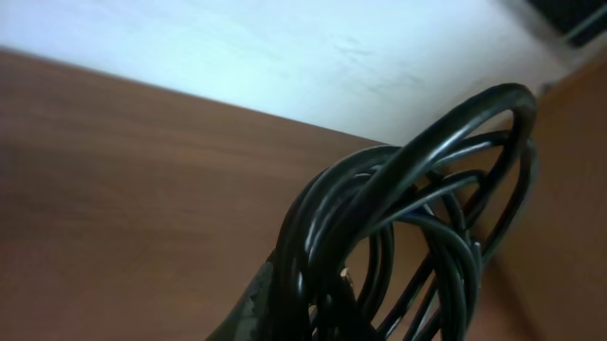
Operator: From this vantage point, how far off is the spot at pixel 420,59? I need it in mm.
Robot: 590 millimetres
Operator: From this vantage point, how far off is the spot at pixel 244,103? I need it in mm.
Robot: 583 millimetres
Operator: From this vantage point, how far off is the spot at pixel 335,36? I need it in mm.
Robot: 505 millimetres
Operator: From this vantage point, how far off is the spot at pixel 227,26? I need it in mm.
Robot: 451 millimetres
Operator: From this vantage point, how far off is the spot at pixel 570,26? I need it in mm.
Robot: 607 millimetres
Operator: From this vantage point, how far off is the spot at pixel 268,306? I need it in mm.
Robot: 67 millimetres
